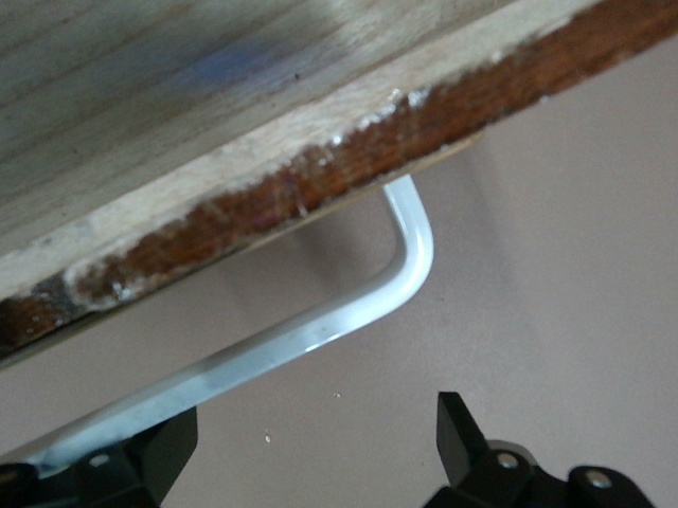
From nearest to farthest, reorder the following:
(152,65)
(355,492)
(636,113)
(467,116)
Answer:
(467,116) → (152,65) → (636,113) → (355,492)

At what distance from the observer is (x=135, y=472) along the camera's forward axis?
0.338ft

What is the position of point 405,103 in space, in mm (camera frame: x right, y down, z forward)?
(13, -32, 84)

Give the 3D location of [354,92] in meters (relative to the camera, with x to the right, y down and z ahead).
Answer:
(0.002, -0.034, 0.084)

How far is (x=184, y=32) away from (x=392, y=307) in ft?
0.478

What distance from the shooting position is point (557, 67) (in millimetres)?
83

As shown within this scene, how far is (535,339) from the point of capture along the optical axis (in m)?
0.269

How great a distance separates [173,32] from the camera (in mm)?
171

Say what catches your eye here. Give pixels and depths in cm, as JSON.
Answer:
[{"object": "handle", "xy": [318, 334], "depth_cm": 11.3}]

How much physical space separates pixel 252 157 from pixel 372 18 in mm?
125

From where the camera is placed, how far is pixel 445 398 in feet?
0.463

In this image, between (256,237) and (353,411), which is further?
(353,411)

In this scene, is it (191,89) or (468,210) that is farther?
(468,210)

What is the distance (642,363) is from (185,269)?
1.012 feet

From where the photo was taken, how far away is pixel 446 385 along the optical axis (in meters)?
0.271

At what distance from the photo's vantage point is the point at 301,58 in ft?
0.583

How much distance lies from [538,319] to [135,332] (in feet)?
0.848

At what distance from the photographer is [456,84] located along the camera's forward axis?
0.273ft
